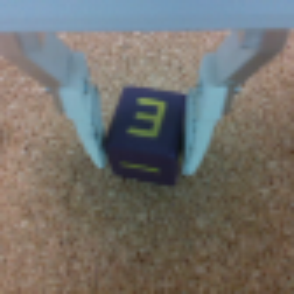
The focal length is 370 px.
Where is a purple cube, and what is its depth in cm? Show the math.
Position in the image: (145, 141)
Opposite edges: (111, 129), (180, 140)
Apparent size = √((180 − 111)² + (140 − 129)²) = 70 px
Real size ≈ 3.3 cm
Depth = focal length × real size / apparent size = 370 × 3.3 / 70 = 17.4 cm
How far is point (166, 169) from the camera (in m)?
0.182
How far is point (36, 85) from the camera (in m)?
0.231
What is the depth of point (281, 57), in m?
0.230
